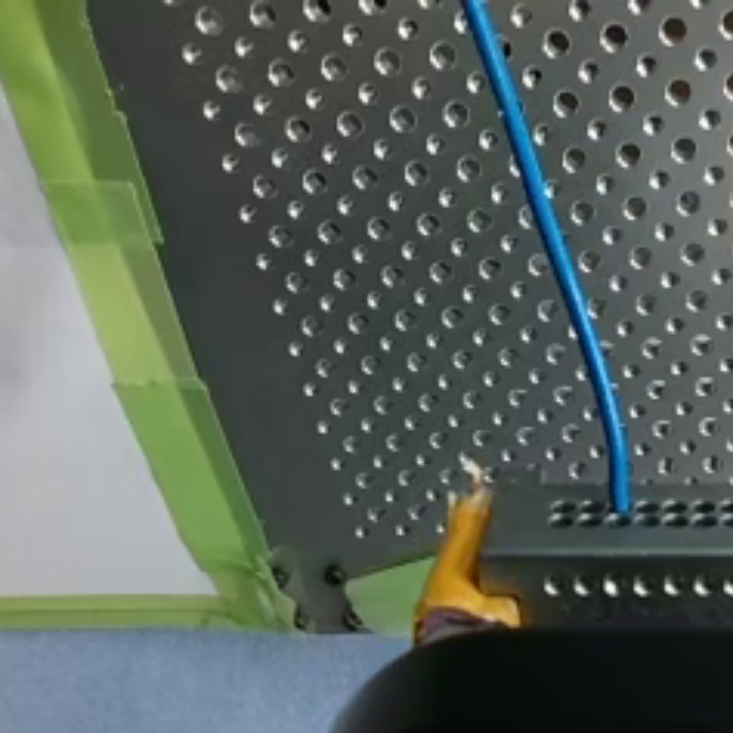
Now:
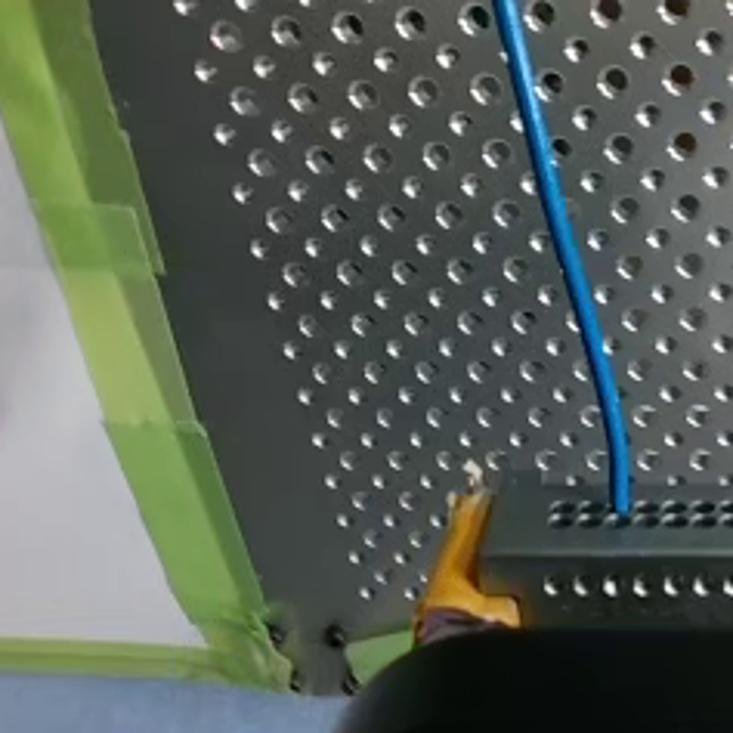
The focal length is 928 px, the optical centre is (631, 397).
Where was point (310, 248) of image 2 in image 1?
[293, 211]
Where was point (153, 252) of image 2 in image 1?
[152, 224]
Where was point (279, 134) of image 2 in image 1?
[260, 107]
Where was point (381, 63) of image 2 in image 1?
[349, 38]
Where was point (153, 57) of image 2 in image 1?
[141, 41]
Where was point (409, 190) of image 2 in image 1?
[379, 152]
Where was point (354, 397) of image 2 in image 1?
[339, 348]
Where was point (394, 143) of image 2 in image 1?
[362, 110]
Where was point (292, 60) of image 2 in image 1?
[269, 40]
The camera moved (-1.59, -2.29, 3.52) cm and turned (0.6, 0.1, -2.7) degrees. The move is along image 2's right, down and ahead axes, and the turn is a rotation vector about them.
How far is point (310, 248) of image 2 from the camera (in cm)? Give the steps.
In image 1: (293, 211)
Lens distortion: small
Without the rotation = (293, 211) rotated by (-0.6, -0.1, 2.7) degrees = (301, 205)
Shift in y = 205 - 248 = -43 px
Pixels from centre = 205 - 397 = -192 px
Depth = (focal length · move down - pixels from centre · move ahead) / shift = (928 · (-2.29) - (-192) · 3.52) / (-43) = (-2125.12 - (-675.84)) / (-43) = -1449.28 / (-43) = 33.7 cm
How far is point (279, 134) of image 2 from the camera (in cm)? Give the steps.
In image 1: (260, 107)
Lens distortion: small
Without the rotation = (260, 107) rotated by (-0.6, -0.1, 2.7) degrees = (273, 100)
Shift in y = 100 - 134 = -34 px
Pixels from centre = 100 - 397 = -297 px
Depth = (focal length · move down - pixels from centre · move ahead) / shift = (928 · (-2.29) - (-297) · 3.52) / (-34) = (-2125.12 - (-1045.44)) / (-34) = -1079.68 / (-34) = 31.8 cm
